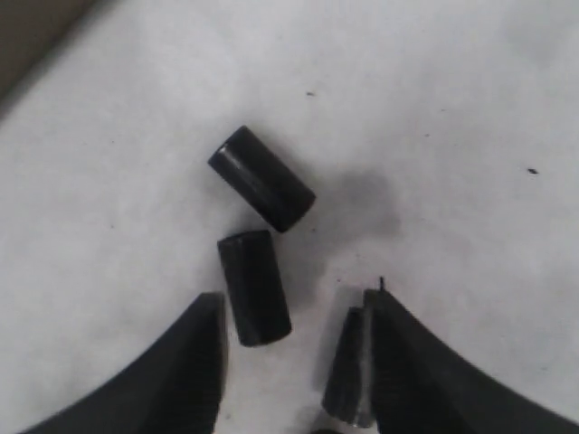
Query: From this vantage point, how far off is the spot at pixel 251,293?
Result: About 15.0cm.
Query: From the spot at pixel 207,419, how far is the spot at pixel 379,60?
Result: roughly 14.3cm
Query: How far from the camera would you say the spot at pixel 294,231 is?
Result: The spot at pixel 294,231 sits about 17.1cm away.
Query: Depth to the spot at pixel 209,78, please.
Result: Depth: 16.7cm.
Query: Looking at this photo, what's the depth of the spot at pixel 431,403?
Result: Around 6.9cm.
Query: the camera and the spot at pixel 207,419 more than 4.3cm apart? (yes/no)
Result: yes
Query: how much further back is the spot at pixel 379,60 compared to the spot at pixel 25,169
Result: It's 2.7cm deeper.
